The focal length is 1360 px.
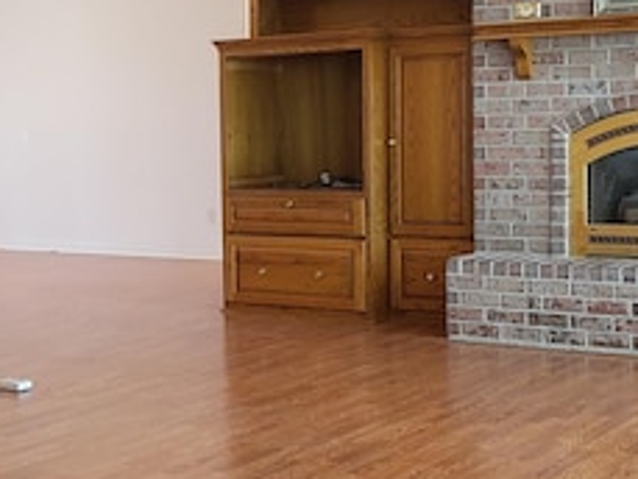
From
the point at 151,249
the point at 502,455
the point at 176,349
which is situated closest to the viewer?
the point at 502,455

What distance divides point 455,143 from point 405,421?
2.72 m

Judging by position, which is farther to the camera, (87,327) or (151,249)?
(151,249)

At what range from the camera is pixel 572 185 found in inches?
278

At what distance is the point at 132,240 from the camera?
36.1ft

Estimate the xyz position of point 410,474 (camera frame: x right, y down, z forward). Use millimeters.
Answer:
(278, 732, 4368)

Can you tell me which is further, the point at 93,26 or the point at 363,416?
the point at 93,26

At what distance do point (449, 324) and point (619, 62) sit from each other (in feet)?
4.95

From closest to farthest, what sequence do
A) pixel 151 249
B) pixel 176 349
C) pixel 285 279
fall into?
pixel 176 349, pixel 285 279, pixel 151 249

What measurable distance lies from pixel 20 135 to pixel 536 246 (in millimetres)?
5735

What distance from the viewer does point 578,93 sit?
7.02 m

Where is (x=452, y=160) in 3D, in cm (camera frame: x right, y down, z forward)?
(70, -43, 754)

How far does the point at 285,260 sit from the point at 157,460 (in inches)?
135

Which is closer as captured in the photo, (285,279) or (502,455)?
(502,455)

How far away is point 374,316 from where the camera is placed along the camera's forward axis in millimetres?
7603

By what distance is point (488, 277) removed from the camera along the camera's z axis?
6858 mm

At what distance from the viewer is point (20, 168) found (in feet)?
37.9

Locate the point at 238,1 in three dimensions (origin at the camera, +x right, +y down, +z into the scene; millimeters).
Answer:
(-598, -1772, 10156)

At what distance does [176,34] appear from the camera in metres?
10.5

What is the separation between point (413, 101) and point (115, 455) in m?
3.58

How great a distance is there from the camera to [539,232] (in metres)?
7.17

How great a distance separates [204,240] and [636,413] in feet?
18.8

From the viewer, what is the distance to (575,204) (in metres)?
7.08
